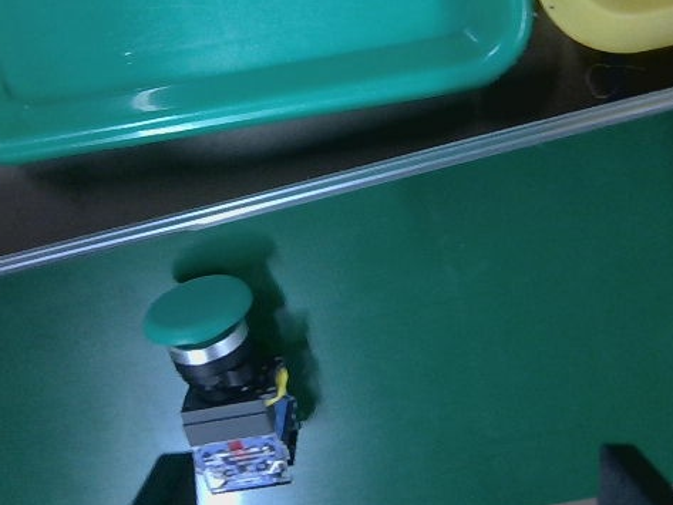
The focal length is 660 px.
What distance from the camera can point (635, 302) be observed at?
23.7 cm

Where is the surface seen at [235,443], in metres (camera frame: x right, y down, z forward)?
(-0.035, 0.066, 0.232)

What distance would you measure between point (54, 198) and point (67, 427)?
108 millimetres

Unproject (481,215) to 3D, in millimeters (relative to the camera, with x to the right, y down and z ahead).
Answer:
(51, -13, 231)

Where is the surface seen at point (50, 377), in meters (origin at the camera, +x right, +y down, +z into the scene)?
(-0.112, 0.049, 0.264)

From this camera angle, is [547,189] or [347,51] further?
[347,51]

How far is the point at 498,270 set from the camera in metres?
0.237

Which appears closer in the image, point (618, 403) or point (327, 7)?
point (618, 403)

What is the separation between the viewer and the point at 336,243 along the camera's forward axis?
23.8cm

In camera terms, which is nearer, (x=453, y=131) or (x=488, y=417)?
(x=488, y=417)

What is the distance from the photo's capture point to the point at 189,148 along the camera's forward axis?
0.987ft

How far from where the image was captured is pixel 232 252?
0.242 m

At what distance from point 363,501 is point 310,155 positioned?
149mm

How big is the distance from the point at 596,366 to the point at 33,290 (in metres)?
0.213

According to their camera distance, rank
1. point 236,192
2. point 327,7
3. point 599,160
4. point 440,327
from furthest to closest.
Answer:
point 236,192, point 327,7, point 440,327, point 599,160

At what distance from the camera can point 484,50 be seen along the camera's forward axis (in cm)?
25.5

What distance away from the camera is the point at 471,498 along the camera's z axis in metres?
0.271

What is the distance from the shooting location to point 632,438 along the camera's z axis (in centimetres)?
25.6

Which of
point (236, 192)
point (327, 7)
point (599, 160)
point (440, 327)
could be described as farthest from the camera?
point (236, 192)

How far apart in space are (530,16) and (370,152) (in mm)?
88

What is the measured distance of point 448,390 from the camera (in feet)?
0.838

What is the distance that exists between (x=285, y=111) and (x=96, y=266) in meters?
0.094

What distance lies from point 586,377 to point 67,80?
0.250 m
